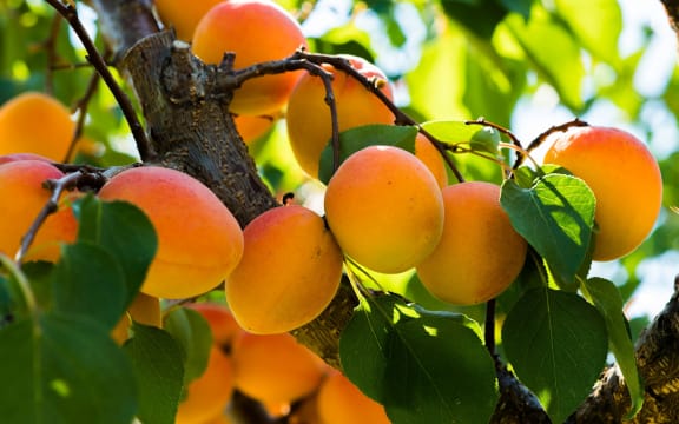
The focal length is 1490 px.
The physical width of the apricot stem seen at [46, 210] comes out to 4 millimeters.
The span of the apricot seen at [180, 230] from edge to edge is 49 millimeters.
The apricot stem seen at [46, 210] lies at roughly 492 millimeters from the camera.
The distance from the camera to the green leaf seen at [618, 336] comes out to 575 millimeters.
